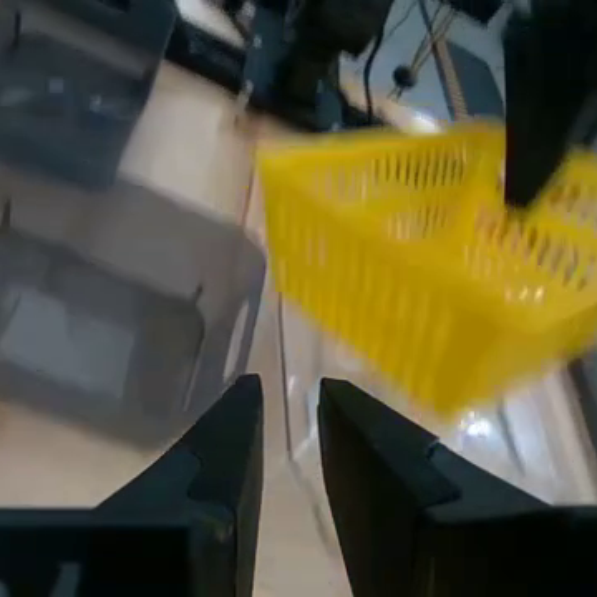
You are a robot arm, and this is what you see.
Question: Q: lateral offset of the dark grey basket near (67,296) from the end effector's fingertips. Measure in cm. Round it.
Answer: 13 left

Question: How far is the yellow basket near (468,291) displaced sideways from the gripper fingers (cm)? Round it.
Answer: 5 right

